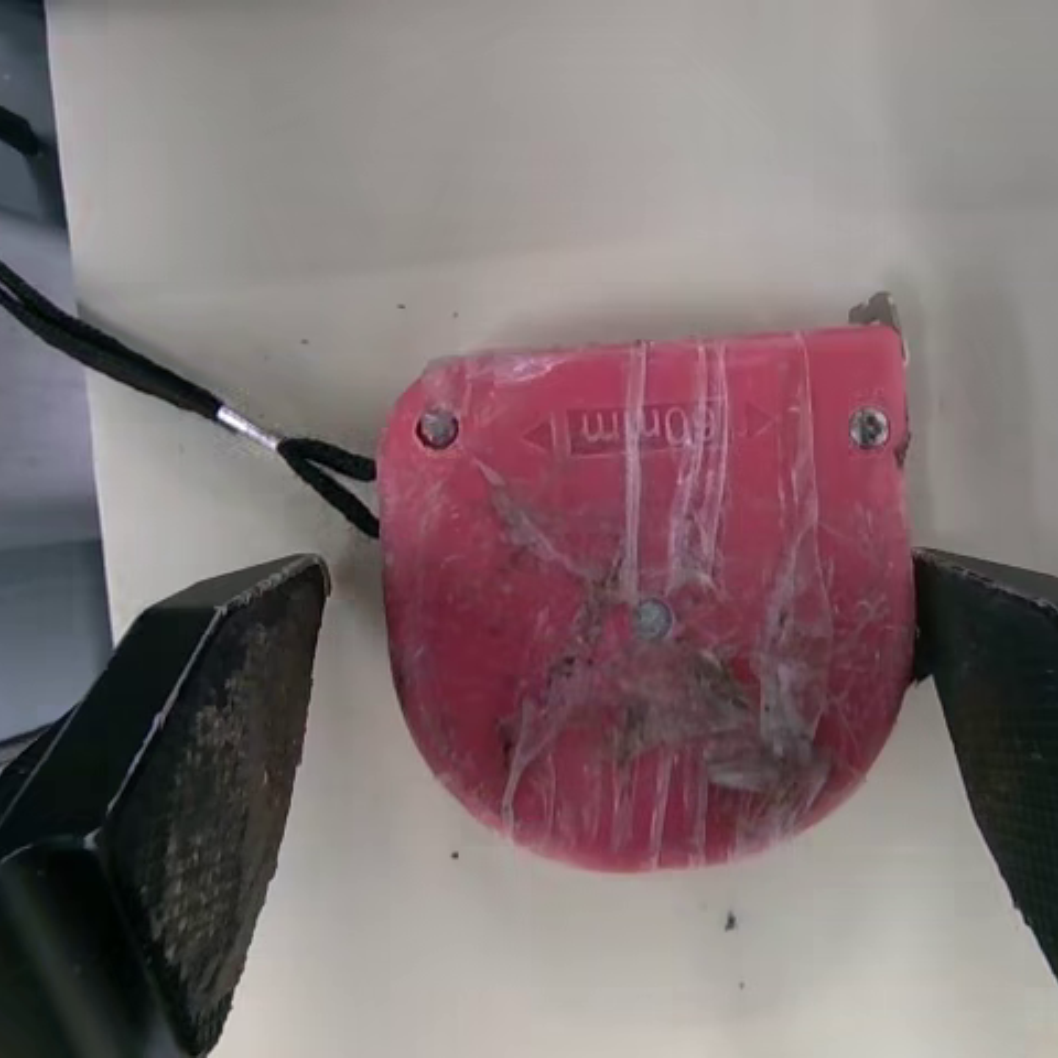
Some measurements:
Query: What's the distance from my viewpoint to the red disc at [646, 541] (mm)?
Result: 88 millimeters.
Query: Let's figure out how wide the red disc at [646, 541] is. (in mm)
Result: 54 millimeters.
